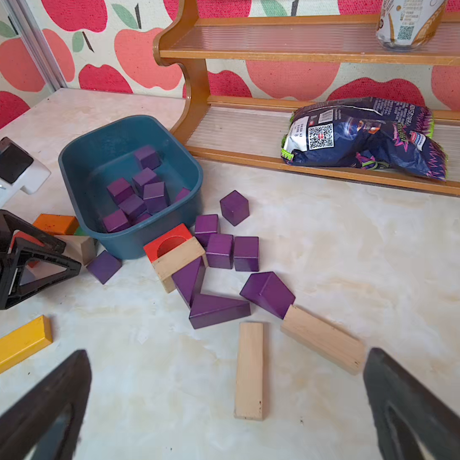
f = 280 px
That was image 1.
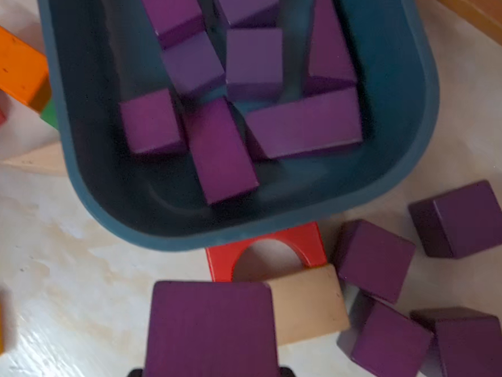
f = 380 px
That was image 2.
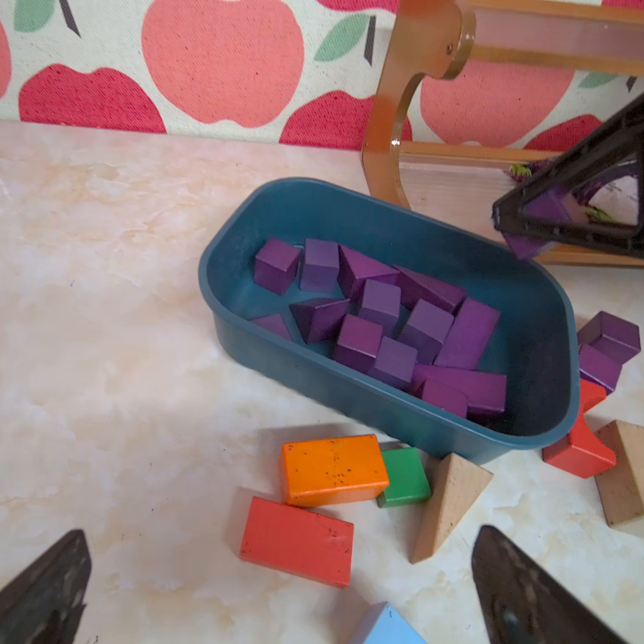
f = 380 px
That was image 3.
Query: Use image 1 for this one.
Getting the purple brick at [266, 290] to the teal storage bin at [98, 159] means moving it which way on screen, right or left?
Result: left
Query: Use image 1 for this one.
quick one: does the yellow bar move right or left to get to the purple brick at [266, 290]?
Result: right
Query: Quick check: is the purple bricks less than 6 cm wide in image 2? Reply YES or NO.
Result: YES
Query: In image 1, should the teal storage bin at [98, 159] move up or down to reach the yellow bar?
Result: down
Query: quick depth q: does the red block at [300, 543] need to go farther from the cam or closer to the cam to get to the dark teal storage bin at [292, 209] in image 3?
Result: farther
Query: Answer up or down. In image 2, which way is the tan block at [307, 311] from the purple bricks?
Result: down
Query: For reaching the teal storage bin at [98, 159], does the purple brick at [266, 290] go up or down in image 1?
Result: up
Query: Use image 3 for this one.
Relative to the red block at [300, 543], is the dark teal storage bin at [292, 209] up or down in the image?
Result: up
